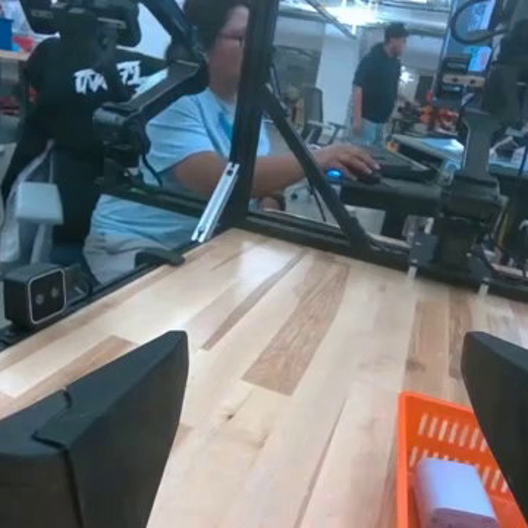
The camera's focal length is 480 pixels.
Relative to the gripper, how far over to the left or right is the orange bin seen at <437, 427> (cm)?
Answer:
Right 9.5 centimeters.
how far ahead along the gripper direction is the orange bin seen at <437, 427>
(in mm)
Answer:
166 millimeters.
